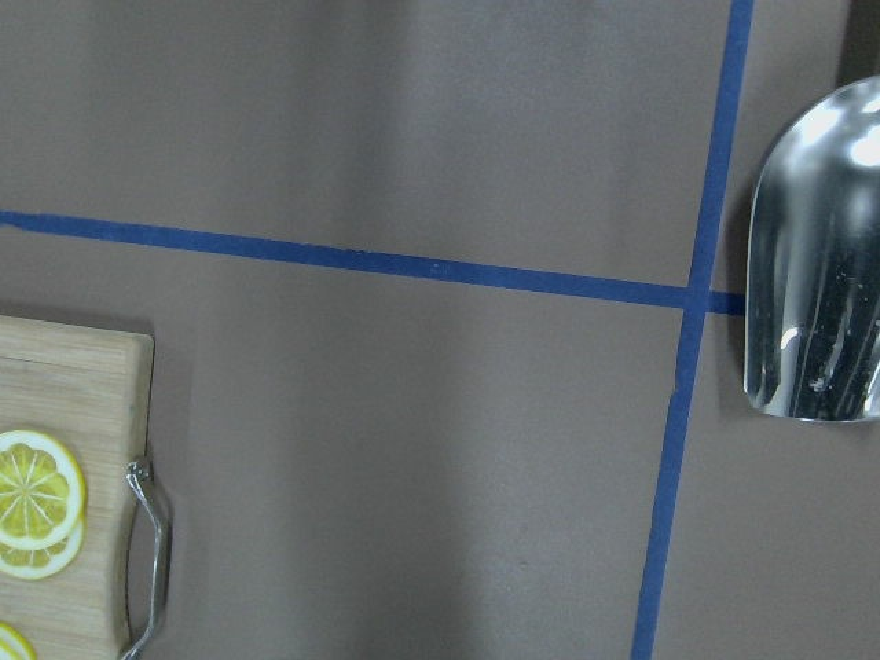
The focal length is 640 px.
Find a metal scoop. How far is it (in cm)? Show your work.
Location: (818, 275)
Edge pixels: (811, 107), (811, 420)
Size in the image = 420 − 107 = 313 px
Actual size ≈ 13.3 cm
Distance = focal length × actual size ÷ size in the image = 640 × 13.3 ÷ 313 = 27.2 cm
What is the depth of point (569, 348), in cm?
29.8
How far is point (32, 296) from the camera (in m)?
0.321
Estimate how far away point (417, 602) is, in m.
0.314
